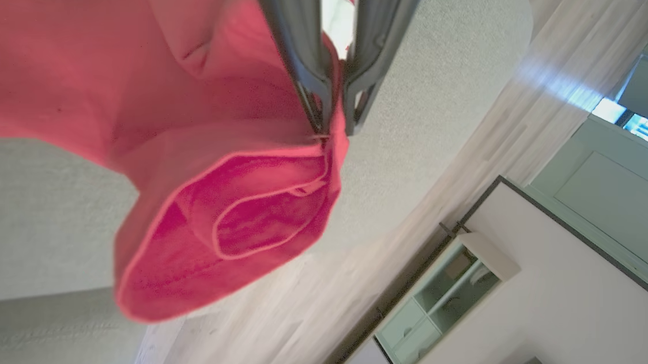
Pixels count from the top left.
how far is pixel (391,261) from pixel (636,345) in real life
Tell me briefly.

About 4.4 ft apart.

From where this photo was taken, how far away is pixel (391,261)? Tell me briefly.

I'd say 6.2 ft.

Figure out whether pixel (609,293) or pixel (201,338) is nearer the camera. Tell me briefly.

Pixel (201,338), it seems.

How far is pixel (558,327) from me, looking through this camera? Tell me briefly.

I'd estimate 5.3 ft.

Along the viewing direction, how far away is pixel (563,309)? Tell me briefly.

Roughly 5.3 ft from the viewpoint.

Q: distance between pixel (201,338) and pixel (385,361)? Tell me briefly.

Around 4.8 ft, point to point.

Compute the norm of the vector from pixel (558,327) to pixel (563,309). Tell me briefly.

That's roughly 0.3 ft.

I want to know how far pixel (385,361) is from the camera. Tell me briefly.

That's 7.0 ft.

